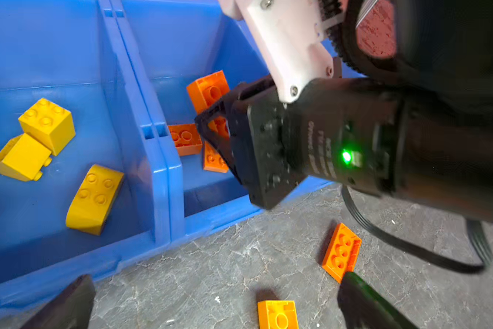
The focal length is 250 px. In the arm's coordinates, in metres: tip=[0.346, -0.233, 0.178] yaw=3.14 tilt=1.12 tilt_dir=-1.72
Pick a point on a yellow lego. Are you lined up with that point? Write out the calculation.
Yellow lego: pixel (44, 121)
Spot straight below the gripper: (157, 320)
Gap right in the image ≈ -0.130 m
Gap up in the image ≈ 0.144 m
Image right, in the arm's axes = (cos(yaw), sin(yaw)) = (cos(3.14), sin(3.14)) = (-1.000, 0.002)
Image up, in the arm's axes = (-sin(yaw), cos(yaw)) = (-0.002, -1.000)
Move = gap right × image right + gap up × image up = -0.130 × (-1.000, 0.002) + 0.144 × (-0.002, -1.000) = (0.130, -0.144) m
New position = tip + move = (0.346, -0.233) + (0.130, -0.144) = (0.476, -0.377) m
Length of the move = √(0.130² + (-0.144)²) = 0.194 m
Lined up (within 0.02 m)? 0.194 ≥ 0.02, so no
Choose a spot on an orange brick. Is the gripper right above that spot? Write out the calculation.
Orange brick: pixel (343, 250)
Spot straight below the gripper: (157, 320)
Gap right in the image ≈ 0.217 m
Gap up in the image ≈ 0.068 m
Image right, in the arm's axes = (cos(yaw), sin(yaw)) = (cos(3.14), sin(3.14)) = (-1.000, 0.002)
Image up, in the arm's axes = (-sin(yaw), cos(yaw)) = (-0.002, -1.000)
Move = gap right × image right + gap up × image up = 0.217 × (-1.000, 0.002) + 0.068 × (-0.002, -1.000) = (-0.217, -0.068) m
New position = tip + move = (0.346, -0.233) + (-0.217, -0.068) = (0.129, -0.301) m
Length of the move = √((-0.217)² + (-0.068)²) = 0.227 m
Lined up (within 0.02 m)? 0.227 ≥ 0.02, so no
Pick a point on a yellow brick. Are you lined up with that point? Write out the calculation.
Yellow brick: pixel (23, 156)
Spot straight below the gripper: (157, 320)
Gap right in the image ≈ -0.141 m
Gap up in the image ≈ 0.115 m
Image right, in the arm's axes = (cos(yaw), sin(yaw)) = (cos(3.14), sin(3.14)) = (-1.000, 0.002)
Image up, in the arm's axes = (-sin(yaw), cos(yaw)) = (-0.002, -1.000)
Move = gap right × image right + gap up × image up = -0.141 × (-1.000, 0.002) + 0.115 × (-0.002, -1.000) = (0.141, -0.115) m
New position = tip + move = (0.346, -0.233) + (0.141, -0.115) = (0.487, -0.348) m
Length of the move = √(0.141² + (-0.115)²) = 0.182 m
Lined up (within 0.02 m)? 0.182 ≥ 0.02, so no
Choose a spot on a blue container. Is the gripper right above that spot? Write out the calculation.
Blue container: pixel (185, 42)
Spot straight below the gripper: (157, 320)
Gap right in the image ≈ -0.008 m, after correcting for the viewing angle (in raw pixels, the point is right of the landing spot)
Gap up in the image ≈ 0.290 m
Image right, in the arm's axes = (cos(yaw), sin(yaw)) = (cos(3.14), sin(3.14)) = (-1.000, 0.002)
Image up, in the arm's axes = (-sin(yaw), cos(yaw)) = (-0.002, -1.000)
Move = gap right × image right + gap up × image up = -0.008 × (-1.000, 0.002) + 0.290 × (-0.002, -1.000) = (0.007, -0.290) m
New position = tip + move = (0.346, -0.233) + (0.007, -0.290) = (0.353, -0.523) m
Length of the move = √(0.007² + (-0.290)²) = 0.290 m
Lined up (within 0.02 m)? 0.290 ≥ 0.02, so no
